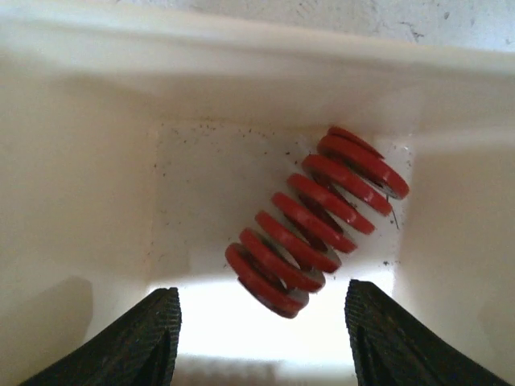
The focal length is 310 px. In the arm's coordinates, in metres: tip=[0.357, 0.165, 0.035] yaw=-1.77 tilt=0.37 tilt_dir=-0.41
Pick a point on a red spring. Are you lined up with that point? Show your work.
Red spring: at (348, 162)
Spot straight below the gripper: (258, 299)
Offset right in the picture ≈ 0.027 m
Offset up in the picture ≈ 0.041 m
Picture right, in the arm's axes = (cos(yaw), sin(yaw)) = (cos(-1.77), sin(-1.77)) = (-0.198, -0.980)
Picture up, in the arm's axes = (-sin(yaw), cos(yaw)) = (0.980, -0.198)
Move = offset right · picture right + offset up · picture up = 0.027 · (-0.198, -0.980) + 0.041 · (0.980, -0.198) = (0.035, -0.035) m
Goal = tip + move = (0.357, 0.165) + (0.035, -0.035) = (0.392, 0.130) m
Length of the move = √(0.035² + (-0.035)²) = 0.049 m
Lined up (within 0.02 m)? 0.049 ≥ 0.02, so no
